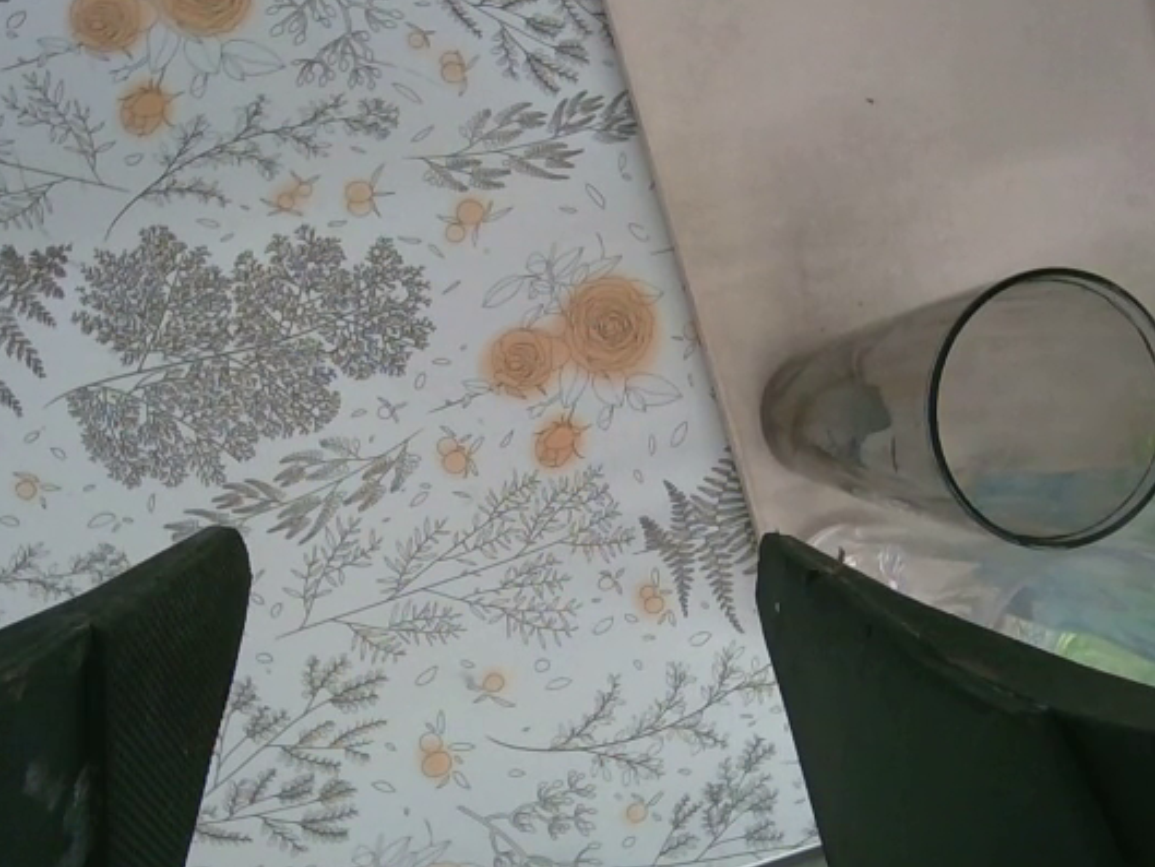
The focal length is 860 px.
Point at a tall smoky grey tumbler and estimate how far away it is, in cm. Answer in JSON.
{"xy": [1011, 407], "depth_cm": 32.5}
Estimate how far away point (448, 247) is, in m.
0.367
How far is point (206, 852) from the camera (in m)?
0.359
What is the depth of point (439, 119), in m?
0.366
